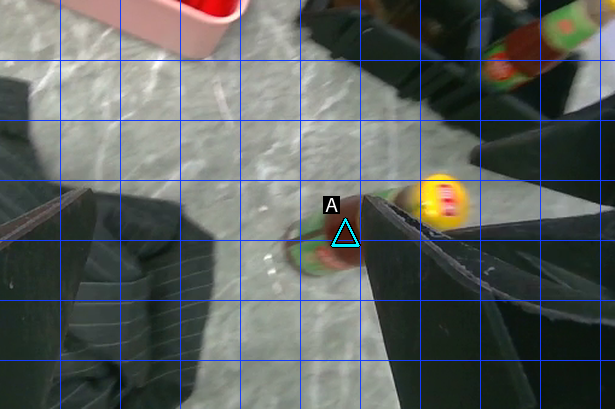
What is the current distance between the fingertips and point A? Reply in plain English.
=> The distance separating point A from the fingertips is 20.2 cm.
